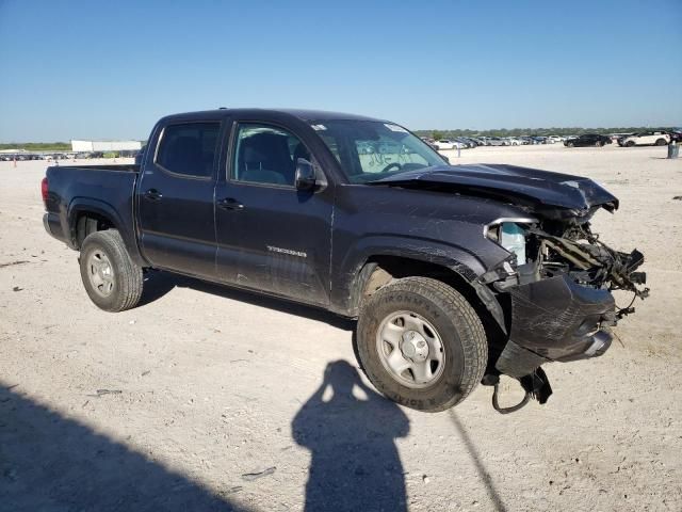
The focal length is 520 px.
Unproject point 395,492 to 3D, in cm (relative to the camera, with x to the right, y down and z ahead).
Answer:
(28, 120, 263)

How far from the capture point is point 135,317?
5250 millimetres

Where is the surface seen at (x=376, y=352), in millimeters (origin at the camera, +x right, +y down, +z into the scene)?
(245, 662, 3539)

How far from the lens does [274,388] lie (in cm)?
371

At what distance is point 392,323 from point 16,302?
451 centimetres

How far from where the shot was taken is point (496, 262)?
3000mm

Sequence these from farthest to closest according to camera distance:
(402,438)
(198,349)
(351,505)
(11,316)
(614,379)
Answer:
(11,316)
(198,349)
(614,379)
(402,438)
(351,505)

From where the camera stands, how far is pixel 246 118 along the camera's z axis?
4.31m

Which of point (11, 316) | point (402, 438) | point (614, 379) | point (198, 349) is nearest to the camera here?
point (402, 438)

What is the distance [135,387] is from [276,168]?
1.95m

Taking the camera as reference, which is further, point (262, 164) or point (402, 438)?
point (262, 164)

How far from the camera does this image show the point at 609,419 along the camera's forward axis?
3254 mm

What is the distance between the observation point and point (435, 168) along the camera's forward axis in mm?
4195

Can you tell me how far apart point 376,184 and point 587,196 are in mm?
1425

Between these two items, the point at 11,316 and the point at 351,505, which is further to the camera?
the point at 11,316

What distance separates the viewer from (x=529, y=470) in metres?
2.79

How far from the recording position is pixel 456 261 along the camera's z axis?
10.2ft

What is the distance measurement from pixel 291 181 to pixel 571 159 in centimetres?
3040

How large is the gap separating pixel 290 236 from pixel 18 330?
2.98 meters

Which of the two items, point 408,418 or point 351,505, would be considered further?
point 408,418

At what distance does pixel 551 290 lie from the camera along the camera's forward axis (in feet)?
9.57

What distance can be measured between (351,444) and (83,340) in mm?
2866

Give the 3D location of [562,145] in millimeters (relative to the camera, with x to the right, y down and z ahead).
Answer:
(26656, -13296, 62188)
